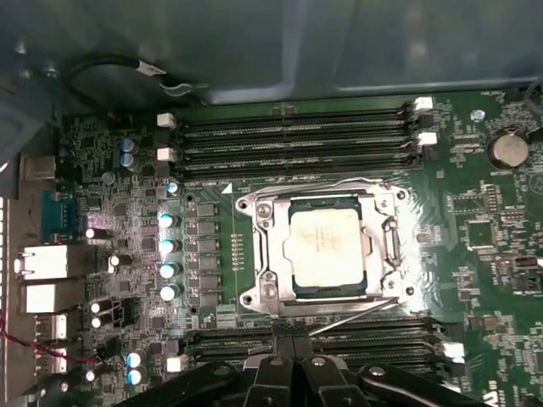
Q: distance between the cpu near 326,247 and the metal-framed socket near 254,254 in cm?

Roughly 4.1 centimetres.

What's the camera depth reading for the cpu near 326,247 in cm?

Roughly 19.0 centimetres.

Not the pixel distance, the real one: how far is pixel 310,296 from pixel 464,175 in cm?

Roughly 11.7 centimetres.

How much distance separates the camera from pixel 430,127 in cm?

Roughly 18.7 centimetres.

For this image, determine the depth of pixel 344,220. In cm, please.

Roughly 19.2 centimetres.

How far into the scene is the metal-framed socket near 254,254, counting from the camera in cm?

Roughly 19.5 centimetres.

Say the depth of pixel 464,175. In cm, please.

Roughly 20.1 centimetres.

